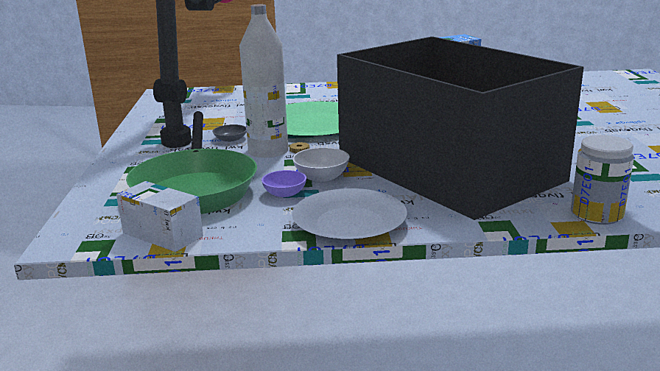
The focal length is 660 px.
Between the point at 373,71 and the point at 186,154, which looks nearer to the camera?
the point at 373,71

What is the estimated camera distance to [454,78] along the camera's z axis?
142.4 centimetres

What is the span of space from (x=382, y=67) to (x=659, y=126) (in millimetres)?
737

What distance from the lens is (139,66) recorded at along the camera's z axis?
2.408 meters

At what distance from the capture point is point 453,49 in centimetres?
140.6

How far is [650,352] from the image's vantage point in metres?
2.176

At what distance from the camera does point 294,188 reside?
1.203 meters

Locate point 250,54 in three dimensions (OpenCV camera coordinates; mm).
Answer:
(-160, -262, 1333)

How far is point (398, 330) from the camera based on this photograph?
7.624 ft

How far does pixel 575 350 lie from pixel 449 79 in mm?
1220

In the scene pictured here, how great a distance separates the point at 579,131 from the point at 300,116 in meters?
0.661

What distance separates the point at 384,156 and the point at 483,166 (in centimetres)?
23.8

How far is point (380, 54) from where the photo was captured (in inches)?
54.16

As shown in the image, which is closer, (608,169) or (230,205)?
(608,169)

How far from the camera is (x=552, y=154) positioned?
3.934 feet

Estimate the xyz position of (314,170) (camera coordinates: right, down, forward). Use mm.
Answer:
(-28, -28, 1248)

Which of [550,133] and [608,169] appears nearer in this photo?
[608,169]
